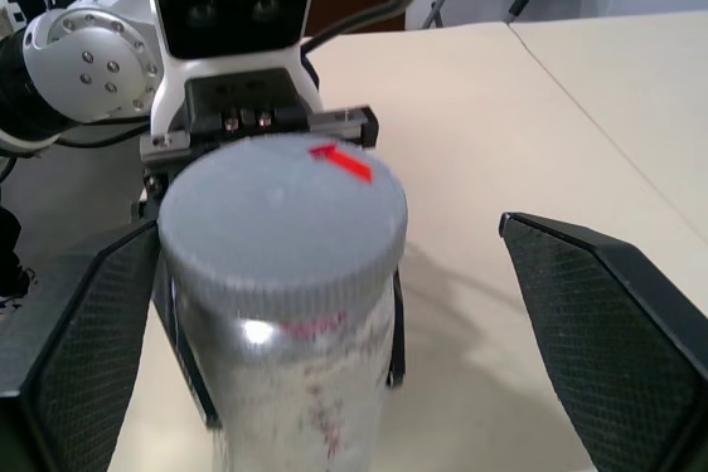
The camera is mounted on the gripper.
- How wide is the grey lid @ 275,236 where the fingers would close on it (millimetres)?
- roughly 45 mm
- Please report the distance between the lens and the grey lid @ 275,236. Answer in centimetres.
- roughly 8.6 cm
